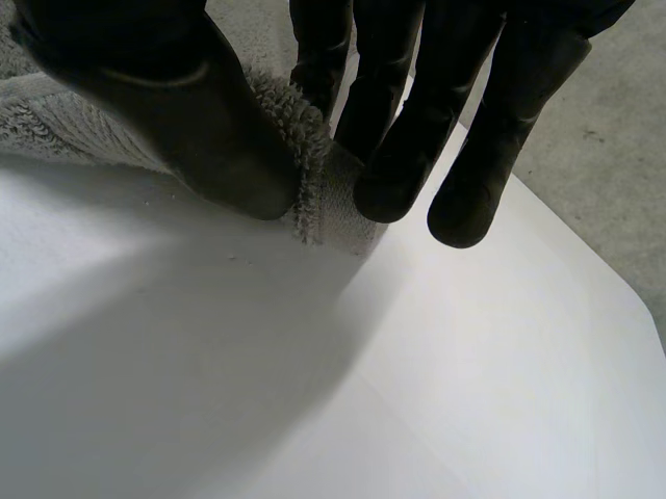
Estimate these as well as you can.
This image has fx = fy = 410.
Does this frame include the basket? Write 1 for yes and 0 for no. 0
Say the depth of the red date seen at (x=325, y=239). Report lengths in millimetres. Not visible
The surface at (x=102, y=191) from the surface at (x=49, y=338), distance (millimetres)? About 63 mm
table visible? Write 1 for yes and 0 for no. 1
